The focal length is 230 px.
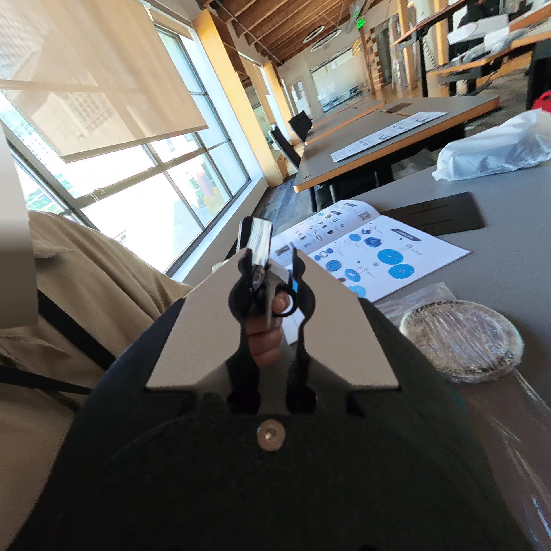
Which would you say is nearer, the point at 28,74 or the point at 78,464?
the point at 78,464

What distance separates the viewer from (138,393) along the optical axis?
0.201 feet

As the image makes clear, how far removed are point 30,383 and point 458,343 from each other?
41.2cm

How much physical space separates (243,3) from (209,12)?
5.423 ft

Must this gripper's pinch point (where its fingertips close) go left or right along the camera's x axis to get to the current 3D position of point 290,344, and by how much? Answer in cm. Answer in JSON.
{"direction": "right", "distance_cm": 2.2}

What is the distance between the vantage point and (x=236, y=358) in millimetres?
71

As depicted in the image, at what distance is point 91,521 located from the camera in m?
0.039

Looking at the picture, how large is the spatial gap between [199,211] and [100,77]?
4.815ft

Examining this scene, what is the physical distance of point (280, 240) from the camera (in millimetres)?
622

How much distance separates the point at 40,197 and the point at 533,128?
2287mm

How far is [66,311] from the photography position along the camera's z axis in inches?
11.12

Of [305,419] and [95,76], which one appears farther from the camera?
[95,76]

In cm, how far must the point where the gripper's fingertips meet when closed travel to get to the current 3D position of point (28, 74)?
232.1

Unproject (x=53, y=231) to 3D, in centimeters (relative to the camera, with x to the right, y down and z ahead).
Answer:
(-31.4, -6.3, 32.6)

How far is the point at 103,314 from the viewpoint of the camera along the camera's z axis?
311mm

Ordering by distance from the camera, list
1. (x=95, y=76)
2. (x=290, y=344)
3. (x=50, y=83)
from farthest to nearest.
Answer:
(x=95, y=76) → (x=50, y=83) → (x=290, y=344)

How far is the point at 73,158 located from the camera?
151.4 centimetres

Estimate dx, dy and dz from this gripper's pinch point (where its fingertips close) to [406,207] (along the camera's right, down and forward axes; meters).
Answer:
(0.276, -0.128, 0.334)

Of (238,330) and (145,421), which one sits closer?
(145,421)

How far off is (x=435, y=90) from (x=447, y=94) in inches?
21.89

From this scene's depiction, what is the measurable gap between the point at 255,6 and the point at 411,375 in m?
7.285

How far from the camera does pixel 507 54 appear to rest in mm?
1773

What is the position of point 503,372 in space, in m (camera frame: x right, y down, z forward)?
(0.196, 0.084, 0.198)

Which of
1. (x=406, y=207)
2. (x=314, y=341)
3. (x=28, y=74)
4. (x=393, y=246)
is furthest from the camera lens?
(x=28, y=74)

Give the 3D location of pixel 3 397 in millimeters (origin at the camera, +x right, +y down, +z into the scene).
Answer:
(-243, 109, 206)

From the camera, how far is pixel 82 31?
1831 mm

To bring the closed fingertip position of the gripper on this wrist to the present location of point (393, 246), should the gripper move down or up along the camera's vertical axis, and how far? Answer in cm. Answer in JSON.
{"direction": "up", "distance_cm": 3.5}
